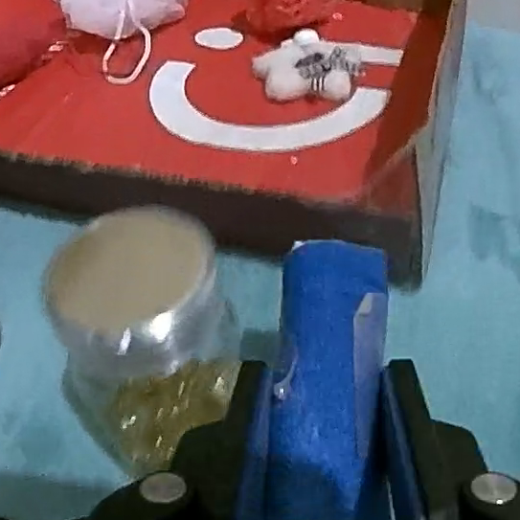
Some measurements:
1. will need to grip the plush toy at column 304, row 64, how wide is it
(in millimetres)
roughly 61 millimetres
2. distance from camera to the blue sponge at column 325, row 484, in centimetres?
Roughly 10.4 centimetres.
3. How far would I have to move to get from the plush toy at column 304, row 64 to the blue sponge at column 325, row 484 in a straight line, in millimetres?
Best guess: 258 millimetres.
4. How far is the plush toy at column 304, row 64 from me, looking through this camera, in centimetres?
Somewhere near 32.0 centimetres.
